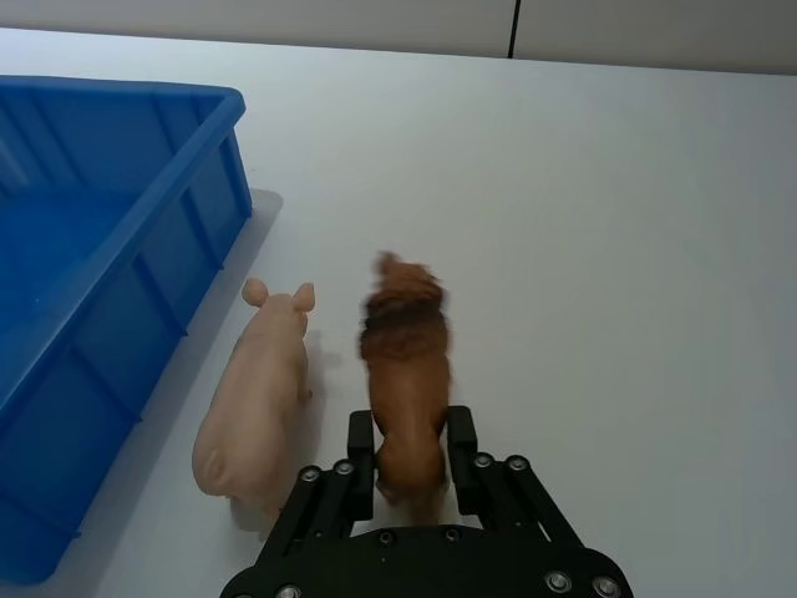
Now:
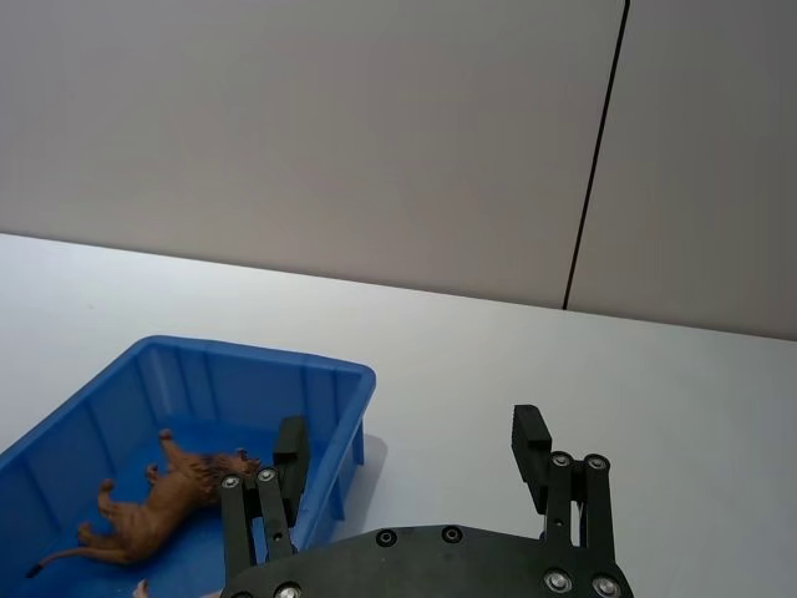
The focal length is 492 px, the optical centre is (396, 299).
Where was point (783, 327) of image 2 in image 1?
[761, 56]
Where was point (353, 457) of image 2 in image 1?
[235, 204]
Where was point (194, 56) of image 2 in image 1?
out of view
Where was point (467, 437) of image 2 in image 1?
[377, 185]
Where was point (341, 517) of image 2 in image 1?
[220, 266]
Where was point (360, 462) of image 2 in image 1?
[248, 214]
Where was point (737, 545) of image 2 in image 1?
[665, 263]
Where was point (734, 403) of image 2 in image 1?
[688, 136]
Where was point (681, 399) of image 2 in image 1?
[630, 136]
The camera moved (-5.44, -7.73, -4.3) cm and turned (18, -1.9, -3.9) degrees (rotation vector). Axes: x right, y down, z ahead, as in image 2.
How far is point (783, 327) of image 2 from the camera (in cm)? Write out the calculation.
Match in image 1: (761, 56)
Lens distortion: small
Corrected for the turn = (761, 56) rotated by (-18, 1.9, 3.9) degrees = (762, 247)
Parallax in y = 247 − 327 = -80 px
Pixels from centre = 247 − 299 = -52 px
Depth = (focal length × move down − pixels from centre × move ahead) ÷ parallax = (492 × (-7.73) − (-52) × (-4.3)) ÷ (-80) = (-3803.16 − 223.6) ÷ (-80) = -4026.76 ÷ (-80) = 50.3 cm
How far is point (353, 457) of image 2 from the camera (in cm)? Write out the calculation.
Match in image 1: (235, 204)
Lens distortion: small
Corrected for the turn = (235, 204) rotated by (-18, 1.9, 3.9) degrees = (256, 350)
Parallax in y = 350 − 457 = -107 px
Pixels from centre = 350 − 299 = 51 px
Depth = (focal length × move down − pixels from centre × move ahead) ÷ parallax = (492 × (-7.73) − 51 × (-4.3)) ÷ (-107) = (-3803.16 − (-219.3)) ÷ (-107) = -3583.86 ÷ (-107) = 33.5 cm
